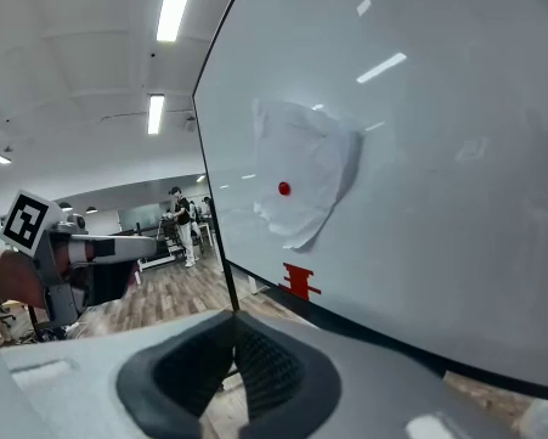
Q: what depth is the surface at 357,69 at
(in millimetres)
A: 220
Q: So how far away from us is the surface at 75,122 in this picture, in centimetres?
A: 218.4
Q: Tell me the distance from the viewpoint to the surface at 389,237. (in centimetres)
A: 25.3
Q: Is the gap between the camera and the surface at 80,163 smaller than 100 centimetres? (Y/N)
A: N.
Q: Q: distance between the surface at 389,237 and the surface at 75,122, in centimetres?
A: 509.2
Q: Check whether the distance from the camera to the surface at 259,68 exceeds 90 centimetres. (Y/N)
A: N.
